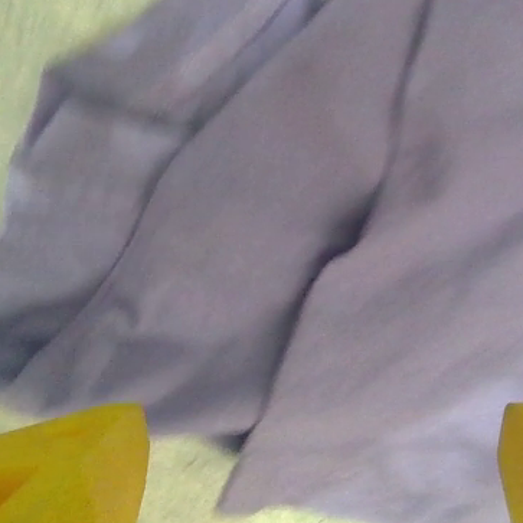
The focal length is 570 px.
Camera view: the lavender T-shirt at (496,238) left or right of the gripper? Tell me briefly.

Hmm, right.

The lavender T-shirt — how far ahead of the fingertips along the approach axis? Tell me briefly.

9.0 cm ahead.

